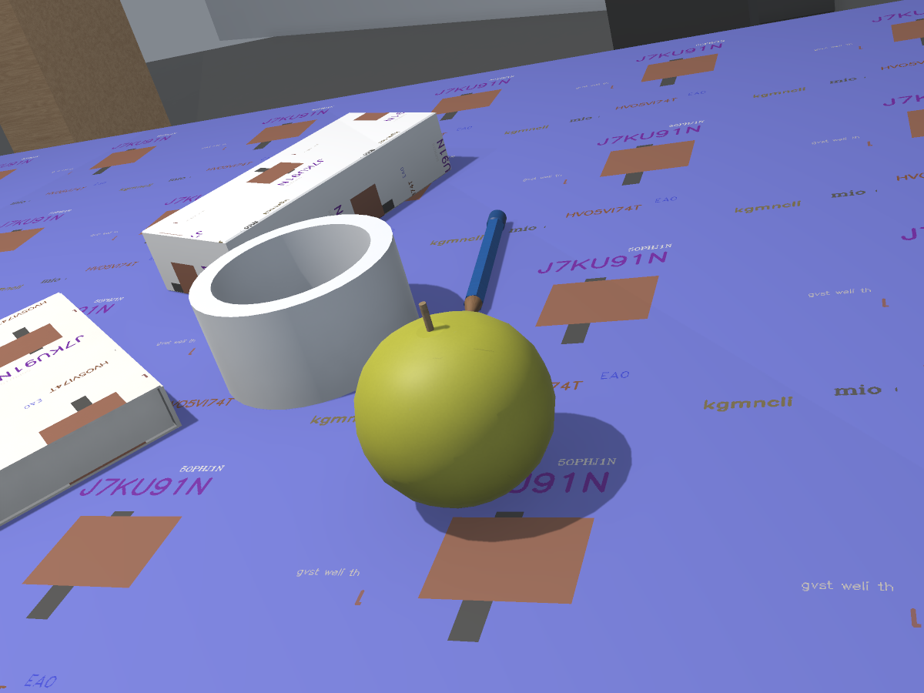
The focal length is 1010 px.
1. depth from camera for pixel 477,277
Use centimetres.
48.7
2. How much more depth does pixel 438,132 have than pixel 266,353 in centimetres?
21.1
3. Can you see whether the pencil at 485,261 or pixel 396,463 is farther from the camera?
pencil at 485,261
